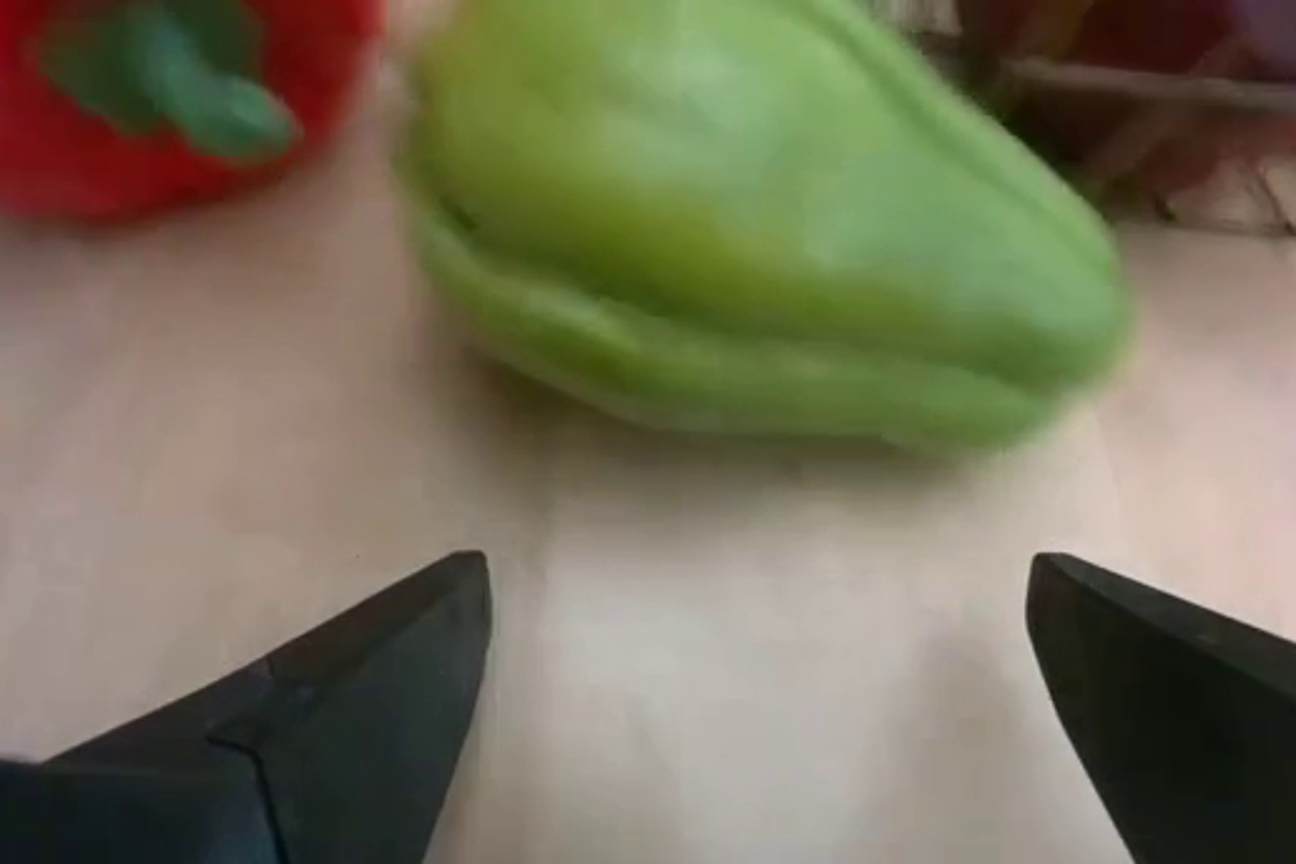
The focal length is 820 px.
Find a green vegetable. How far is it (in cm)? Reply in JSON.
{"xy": [749, 242], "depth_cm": 9.3}
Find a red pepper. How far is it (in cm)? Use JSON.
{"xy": [96, 106], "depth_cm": 10.7}
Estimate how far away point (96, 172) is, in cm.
11.7
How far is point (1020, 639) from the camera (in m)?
0.124
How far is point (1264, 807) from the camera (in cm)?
6.6
